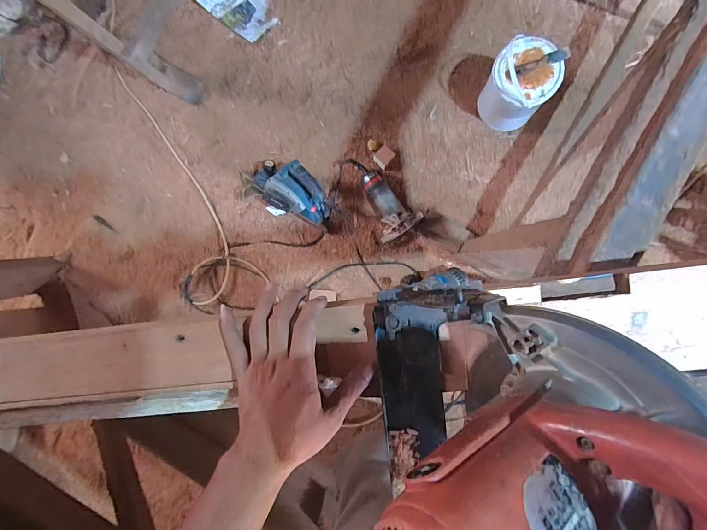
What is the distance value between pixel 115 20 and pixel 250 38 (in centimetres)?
44.2

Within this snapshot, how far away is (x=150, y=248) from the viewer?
1.21 metres

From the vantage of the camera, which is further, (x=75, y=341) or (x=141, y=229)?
(x=141, y=229)

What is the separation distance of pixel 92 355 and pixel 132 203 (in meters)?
0.99

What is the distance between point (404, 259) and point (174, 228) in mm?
812

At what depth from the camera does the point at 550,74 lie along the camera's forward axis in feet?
2.98

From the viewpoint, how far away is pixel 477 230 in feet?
3.73

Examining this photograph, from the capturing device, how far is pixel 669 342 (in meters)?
0.34

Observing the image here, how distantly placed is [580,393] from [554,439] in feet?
0.24

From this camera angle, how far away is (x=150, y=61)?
3.686 ft

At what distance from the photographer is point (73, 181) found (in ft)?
4.00

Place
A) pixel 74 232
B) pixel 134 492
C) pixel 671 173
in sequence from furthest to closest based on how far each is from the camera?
pixel 74 232, pixel 134 492, pixel 671 173

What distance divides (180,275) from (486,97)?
1.17 m

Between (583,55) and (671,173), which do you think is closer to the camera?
(671,173)

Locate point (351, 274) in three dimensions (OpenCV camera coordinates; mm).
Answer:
(-5, 32, 1182)

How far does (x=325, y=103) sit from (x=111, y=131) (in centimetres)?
73.0

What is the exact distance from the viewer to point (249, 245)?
3.954ft

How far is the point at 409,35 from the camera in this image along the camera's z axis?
3.623 feet

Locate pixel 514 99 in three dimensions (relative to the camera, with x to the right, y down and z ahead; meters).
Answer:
(0.426, -0.439, 0.925)

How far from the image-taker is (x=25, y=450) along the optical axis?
1029mm

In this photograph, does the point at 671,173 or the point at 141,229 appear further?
the point at 141,229

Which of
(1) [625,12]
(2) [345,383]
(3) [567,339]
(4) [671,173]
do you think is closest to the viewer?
(3) [567,339]

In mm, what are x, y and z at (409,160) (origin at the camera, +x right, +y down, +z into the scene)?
(185, -347, 1161)
